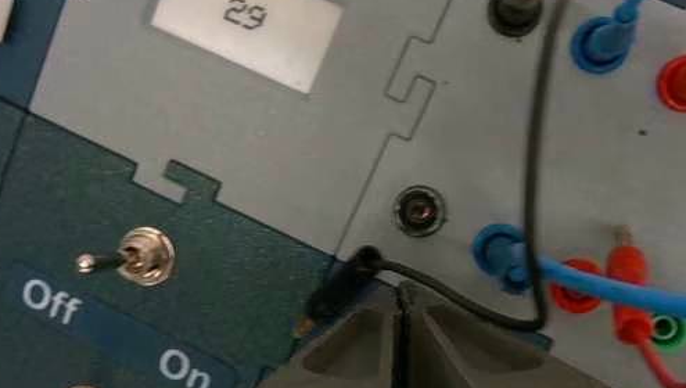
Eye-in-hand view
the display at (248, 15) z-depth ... 16.1 centimeters
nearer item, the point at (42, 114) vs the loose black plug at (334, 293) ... the loose black plug at (334, 293)
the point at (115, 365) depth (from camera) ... 17.6 centimeters
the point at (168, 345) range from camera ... 17.3 centimeters
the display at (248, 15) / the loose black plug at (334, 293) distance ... 7.8 centimeters
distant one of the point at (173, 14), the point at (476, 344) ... the point at (173, 14)
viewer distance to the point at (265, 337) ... 16.7 centimeters
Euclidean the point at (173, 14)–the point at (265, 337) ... 9.3 centimeters
